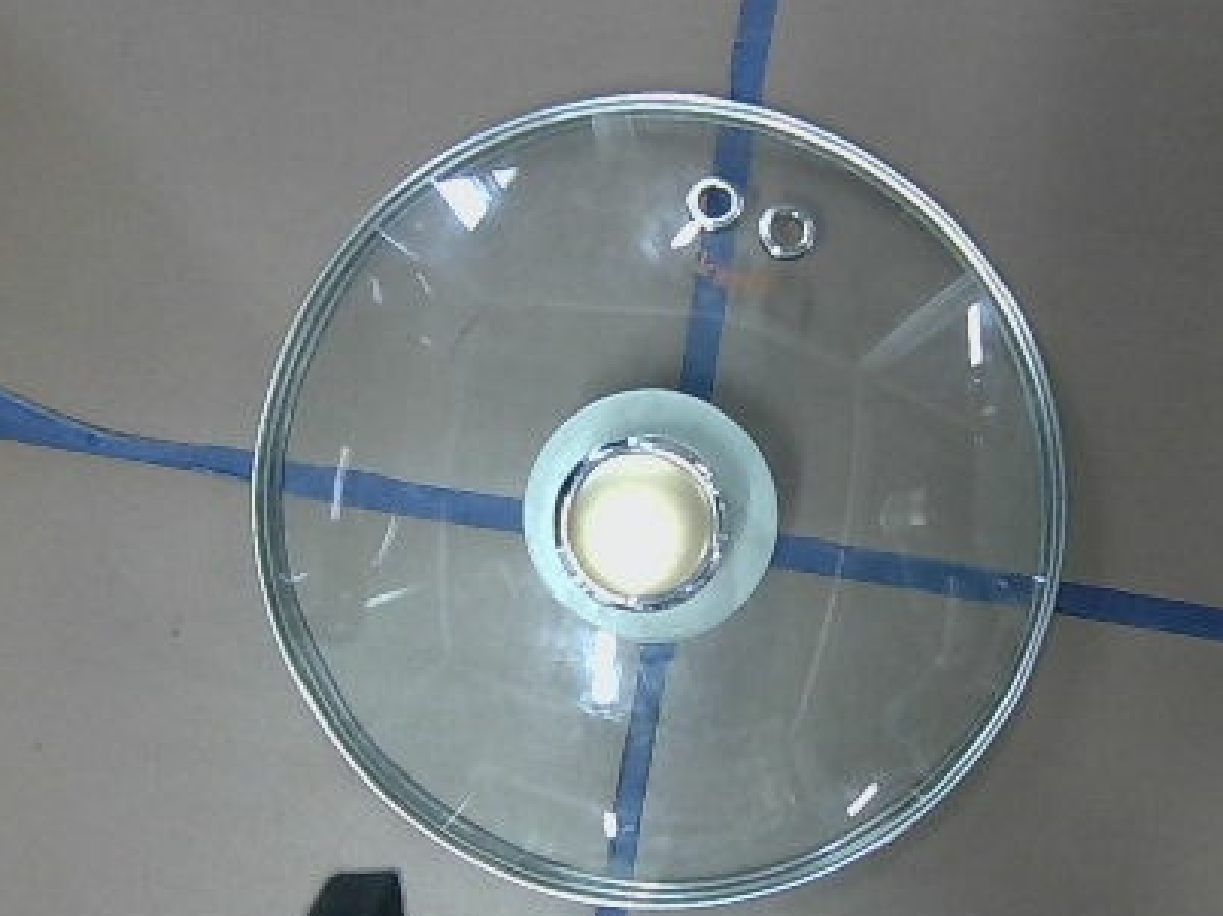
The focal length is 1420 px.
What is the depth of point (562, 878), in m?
0.435
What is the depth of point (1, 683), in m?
0.433
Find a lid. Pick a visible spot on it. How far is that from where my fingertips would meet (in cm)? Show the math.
Where the fingertips would meet: pixel (824, 912), depth: about 15.9 cm
Lid: pixel (660, 465), depth: about 35.7 cm
Forward = object depth - fingertip depth = 35.7 - 15.9 = 19.8 cm
Right of the fingertips: about -2.7 cm
Down from the fingertips: about -6.4 cm
Straight-line distance = sqrt(forward^2 + right^2 + down^2) = sqrt(19.8^2 + (-2.7)^2 + (-6.4)^2) = 21.0 cm
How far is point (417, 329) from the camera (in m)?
0.416
